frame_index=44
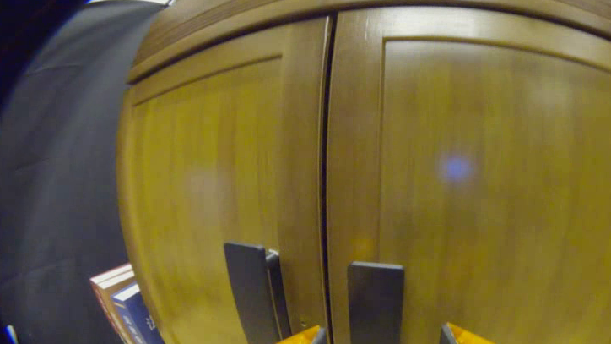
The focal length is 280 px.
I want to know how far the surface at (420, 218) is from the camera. Approx. 14.3cm.
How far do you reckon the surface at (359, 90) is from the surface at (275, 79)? Approx. 6.6cm.
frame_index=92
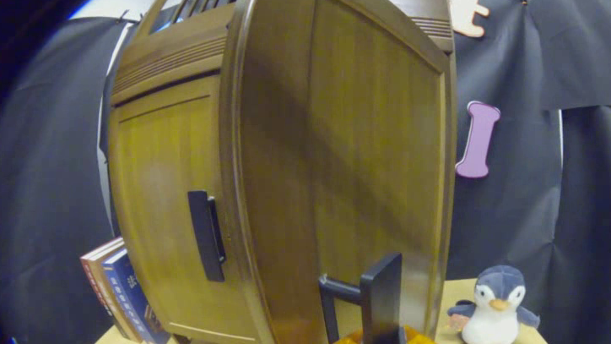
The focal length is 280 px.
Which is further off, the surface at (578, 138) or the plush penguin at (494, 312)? The surface at (578, 138).
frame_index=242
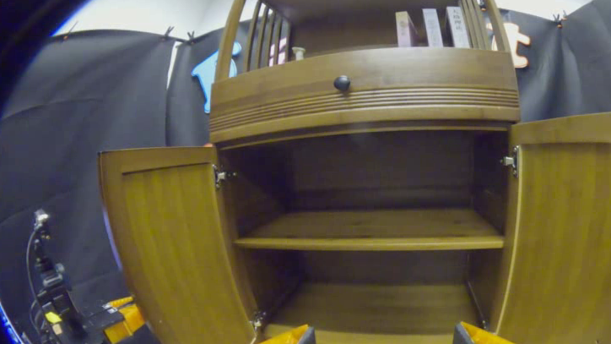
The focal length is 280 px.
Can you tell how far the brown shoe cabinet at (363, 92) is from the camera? Approx. 43.0cm.
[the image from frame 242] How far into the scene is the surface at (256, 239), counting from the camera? Approx. 56.1cm.
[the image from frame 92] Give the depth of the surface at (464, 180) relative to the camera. Approx. 79.8cm.
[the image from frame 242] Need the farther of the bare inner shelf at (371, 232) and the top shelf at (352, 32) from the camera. The top shelf.
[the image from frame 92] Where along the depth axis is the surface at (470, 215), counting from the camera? Approx. 79.9cm.
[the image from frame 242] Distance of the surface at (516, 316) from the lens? Approx. 27.3cm.
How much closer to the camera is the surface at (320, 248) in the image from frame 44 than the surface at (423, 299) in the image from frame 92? 10.7cm.
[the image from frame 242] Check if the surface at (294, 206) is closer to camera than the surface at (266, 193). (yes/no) No.
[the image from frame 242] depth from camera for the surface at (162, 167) Approx. 43.5cm.
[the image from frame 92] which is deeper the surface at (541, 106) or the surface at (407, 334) The surface at (541, 106).
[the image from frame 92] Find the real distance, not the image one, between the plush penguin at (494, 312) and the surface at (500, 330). Approx. 5.9cm.
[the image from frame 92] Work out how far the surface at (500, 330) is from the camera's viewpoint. Approx. 31.7cm.
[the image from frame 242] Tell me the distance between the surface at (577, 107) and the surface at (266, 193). Approx. 124.8cm.
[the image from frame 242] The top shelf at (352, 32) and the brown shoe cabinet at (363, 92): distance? Approx. 56.8cm.
